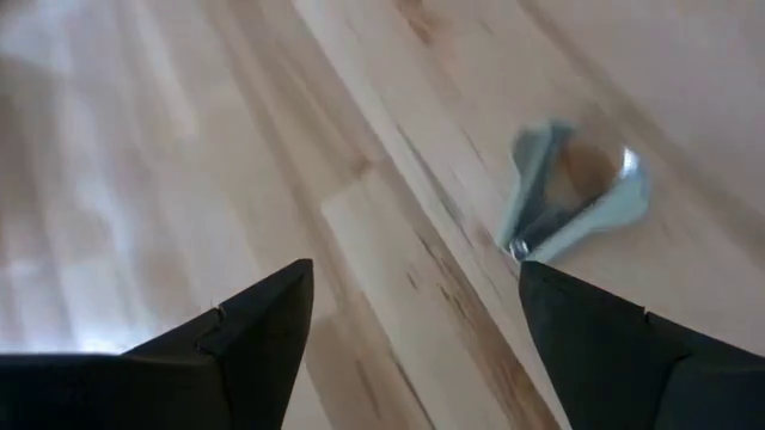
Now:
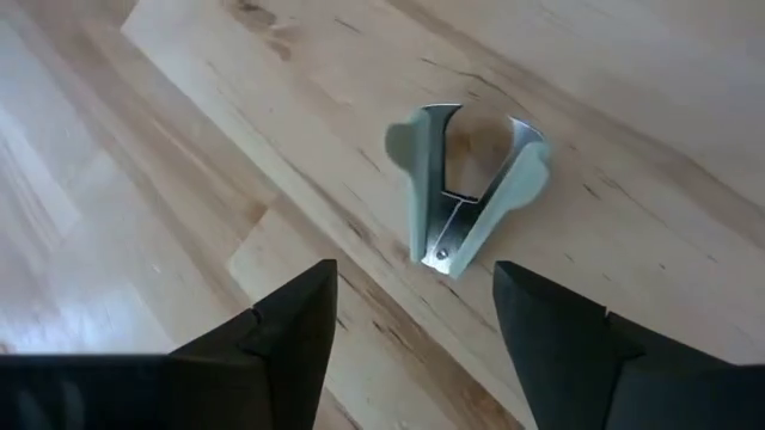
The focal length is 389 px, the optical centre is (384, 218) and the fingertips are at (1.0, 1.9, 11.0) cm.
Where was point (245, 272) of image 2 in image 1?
[337, 214]
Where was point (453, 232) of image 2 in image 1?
[537, 232]
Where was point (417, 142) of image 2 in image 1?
[535, 152]
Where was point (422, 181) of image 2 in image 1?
[527, 184]
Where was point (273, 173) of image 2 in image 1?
[384, 137]
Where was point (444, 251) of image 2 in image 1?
[526, 246]
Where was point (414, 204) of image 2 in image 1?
[514, 201]
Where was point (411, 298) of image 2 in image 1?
[481, 278]
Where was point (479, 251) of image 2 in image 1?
[553, 255]
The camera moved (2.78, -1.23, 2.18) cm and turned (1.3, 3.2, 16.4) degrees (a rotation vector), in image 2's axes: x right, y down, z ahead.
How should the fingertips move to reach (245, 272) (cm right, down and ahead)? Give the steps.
Match in image 1: (337, 214)
Lens distortion: small
With the camera's turn undone = (337, 214) rotated by (-1.3, -3.2, -16.4) degrees = (317, 239)
Disparity in x = 317 - 245 = 72 px
Pixels from centre = 317 - 384 = -67 px
Depth = (focal length * move right - pixels from centre * move ahead) / disparity = (389 * 2.78 - (-67) * 2.18) / 72 = (1081.42 - (-146.06)) / 72 = 1227.48 / 72 = 17.0 cm
Right of the camera = (x - centre x) * depth / focal length = (245 - 384) * 17.0 / 389 = -6.1 cm
Down from the camera = (y - centre y) * depth / focal length = (272 - 218) * 17.0 / 389 = 2.4 cm
From the fingertips = (right, down, depth) - fingertips = (-6.1, 2.4, 17.0) - (1.0, 1.9, 11.0) = (-7.1, 0.5, 6.0) cm
If I closed now, would that point be between the fingertips? no
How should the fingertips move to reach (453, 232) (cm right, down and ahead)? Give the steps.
Match in image 1: (537, 232)
Lens distortion: small
With the camera's turn undone = (537, 232) rotated by (-1.3, -3.2, -16.4) degrees = (512, 200)
Disparity in x = 512 - 453 = 59 px
Pixels from centre = 512 - 384 = 128 px
Depth = (focal length * move right - pixels from centre * move ahead) / disparity = (389 * 2.78 - 128 * 2.18) / 59 = (1081.42 - 279.04) / 59 = 802.38 / 59 = 13.6 cm
Right of the camera = (x - centre x) * depth / focal length = (453 - 384) * 13.6 / 389 = 2.4 cm
Down from the camera = (y - centre y) * depth / focal length = (232 - 218) * 13.6 / 389 = 0.5 cm
From the fingertips = (right, down, depth) - fingertips = (2.4, 0.5, 13.6) - (1.0, 1.9, 11.0) = (1.4, -1.4, 2.6) cm
If I closed now, would that point be between the fingertips? no
